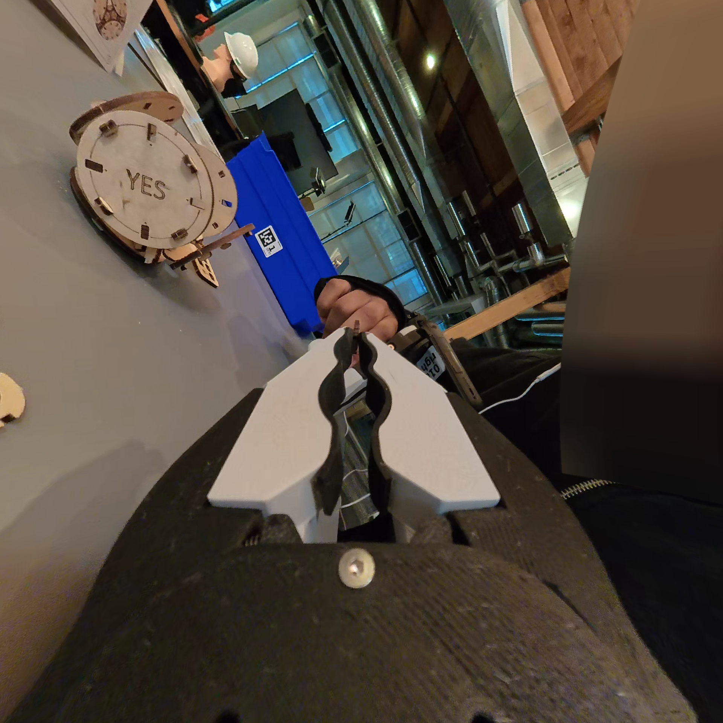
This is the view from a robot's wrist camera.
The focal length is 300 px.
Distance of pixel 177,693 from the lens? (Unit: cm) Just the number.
3.8

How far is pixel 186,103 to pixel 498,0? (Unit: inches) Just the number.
110.5

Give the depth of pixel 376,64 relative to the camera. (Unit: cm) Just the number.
447.5

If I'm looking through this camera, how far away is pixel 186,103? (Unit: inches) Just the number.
22.8

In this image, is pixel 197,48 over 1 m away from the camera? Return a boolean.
True

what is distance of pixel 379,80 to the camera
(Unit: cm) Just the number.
465.0

